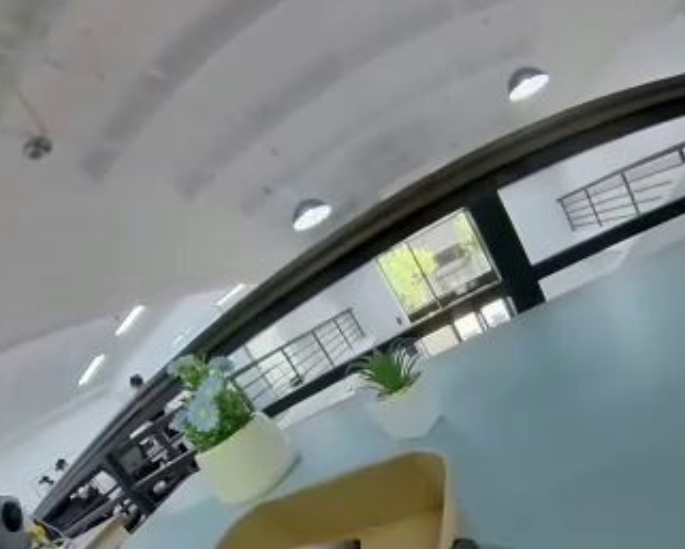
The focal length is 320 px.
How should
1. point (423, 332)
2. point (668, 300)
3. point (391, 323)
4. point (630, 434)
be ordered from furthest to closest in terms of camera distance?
point (391, 323)
point (423, 332)
point (668, 300)
point (630, 434)

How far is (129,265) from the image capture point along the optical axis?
333.4 cm

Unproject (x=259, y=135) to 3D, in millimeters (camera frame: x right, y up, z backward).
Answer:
(-1107, 1844, -4436)

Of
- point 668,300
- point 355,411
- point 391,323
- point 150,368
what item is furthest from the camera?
point 391,323

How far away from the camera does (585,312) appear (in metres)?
0.307

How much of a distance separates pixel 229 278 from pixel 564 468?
16.208 ft

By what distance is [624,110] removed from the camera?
0.453 meters

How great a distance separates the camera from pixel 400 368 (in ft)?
0.879

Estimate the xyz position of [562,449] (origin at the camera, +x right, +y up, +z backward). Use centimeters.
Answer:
(12.4, -9.3, -13.6)

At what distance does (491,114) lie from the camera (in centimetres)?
554.5

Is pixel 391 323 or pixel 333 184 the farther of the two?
pixel 391 323

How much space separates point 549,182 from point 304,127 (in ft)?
15.251

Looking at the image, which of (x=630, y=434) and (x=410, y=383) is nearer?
(x=630, y=434)

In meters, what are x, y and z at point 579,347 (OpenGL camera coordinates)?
(0.213, -0.054, -0.239)

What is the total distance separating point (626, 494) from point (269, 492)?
354mm

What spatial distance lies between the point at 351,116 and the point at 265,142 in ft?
4.013

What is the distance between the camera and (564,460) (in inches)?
4.98

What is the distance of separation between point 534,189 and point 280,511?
714.9 cm

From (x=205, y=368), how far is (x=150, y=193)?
14.966ft

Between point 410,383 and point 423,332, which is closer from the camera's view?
point 410,383

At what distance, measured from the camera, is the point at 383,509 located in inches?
5.41

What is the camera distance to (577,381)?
7.55 inches

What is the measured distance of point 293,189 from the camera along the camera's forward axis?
18.898ft
